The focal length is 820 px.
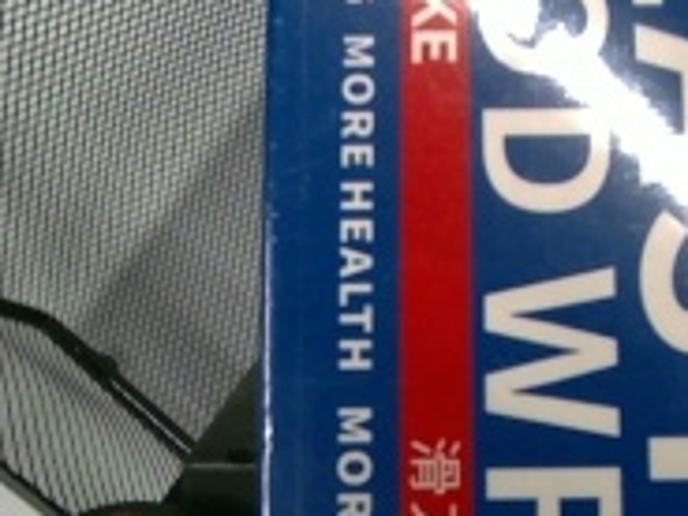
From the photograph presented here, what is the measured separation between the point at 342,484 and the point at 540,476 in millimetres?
16

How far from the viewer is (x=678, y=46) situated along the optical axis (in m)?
0.069

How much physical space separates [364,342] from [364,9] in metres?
0.029

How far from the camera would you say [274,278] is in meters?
0.071

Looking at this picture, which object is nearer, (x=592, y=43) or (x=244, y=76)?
(x=592, y=43)

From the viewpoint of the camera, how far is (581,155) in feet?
0.226

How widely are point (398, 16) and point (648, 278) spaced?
3.2 centimetres

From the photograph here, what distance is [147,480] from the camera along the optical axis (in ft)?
0.984

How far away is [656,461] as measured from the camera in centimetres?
6.3

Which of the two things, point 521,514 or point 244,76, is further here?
point 244,76

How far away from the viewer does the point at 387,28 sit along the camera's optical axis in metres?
0.074

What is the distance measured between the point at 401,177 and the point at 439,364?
16mm

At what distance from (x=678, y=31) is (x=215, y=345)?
253 millimetres

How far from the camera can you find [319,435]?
68 millimetres

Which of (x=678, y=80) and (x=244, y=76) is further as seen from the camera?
(x=244, y=76)

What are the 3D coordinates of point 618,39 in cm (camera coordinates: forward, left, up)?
(7.0, -2.4, 2.0)

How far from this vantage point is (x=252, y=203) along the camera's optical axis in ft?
1.035

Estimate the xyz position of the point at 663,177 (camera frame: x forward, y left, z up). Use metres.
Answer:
(0.067, -0.028, 0.007)

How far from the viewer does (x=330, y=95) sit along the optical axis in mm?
73

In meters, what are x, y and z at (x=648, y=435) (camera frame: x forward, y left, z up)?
(0.063, -0.025, -0.015)

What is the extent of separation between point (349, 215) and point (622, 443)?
3.0cm
